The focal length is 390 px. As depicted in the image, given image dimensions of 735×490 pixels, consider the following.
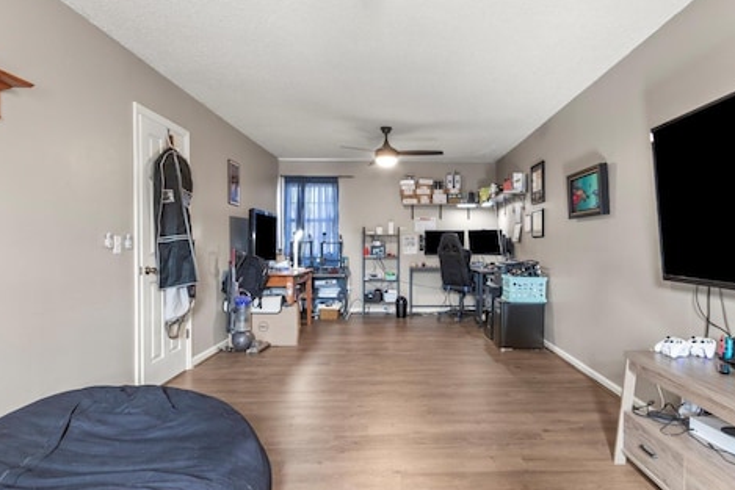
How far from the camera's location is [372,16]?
2.40 meters

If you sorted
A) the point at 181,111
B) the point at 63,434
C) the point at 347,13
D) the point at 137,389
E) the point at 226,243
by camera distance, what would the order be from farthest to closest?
the point at 226,243, the point at 181,111, the point at 347,13, the point at 137,389, the point at 63,434

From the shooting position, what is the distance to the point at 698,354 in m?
1.69

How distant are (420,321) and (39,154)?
181 inches

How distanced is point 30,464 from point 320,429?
1.37 metres

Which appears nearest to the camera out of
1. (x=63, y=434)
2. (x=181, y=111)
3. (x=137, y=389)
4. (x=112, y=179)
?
(x=63, y=434)

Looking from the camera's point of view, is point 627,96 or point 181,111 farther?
point 181,111

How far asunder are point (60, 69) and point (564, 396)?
12.7 ft

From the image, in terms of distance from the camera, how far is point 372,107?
3.96 metres

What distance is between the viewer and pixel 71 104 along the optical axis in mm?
2543

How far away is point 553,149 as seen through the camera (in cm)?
393

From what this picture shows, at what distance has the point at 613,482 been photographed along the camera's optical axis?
5.76 feet

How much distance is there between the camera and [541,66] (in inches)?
115

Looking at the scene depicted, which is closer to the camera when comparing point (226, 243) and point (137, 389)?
point (137, 389)

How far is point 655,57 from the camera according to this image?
2.31m

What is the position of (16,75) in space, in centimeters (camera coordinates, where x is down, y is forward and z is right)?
(-85, 220, -175)

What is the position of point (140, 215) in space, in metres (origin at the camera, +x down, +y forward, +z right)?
(-0.22, 3.13, -1.66)

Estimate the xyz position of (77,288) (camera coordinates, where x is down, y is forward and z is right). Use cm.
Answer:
(27, 257, -172)

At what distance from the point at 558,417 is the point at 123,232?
3.25 meters

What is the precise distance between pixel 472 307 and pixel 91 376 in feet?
16.6

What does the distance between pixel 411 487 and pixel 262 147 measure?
16.4ft

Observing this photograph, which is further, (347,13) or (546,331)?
(546,331)

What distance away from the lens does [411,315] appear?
6.31 m
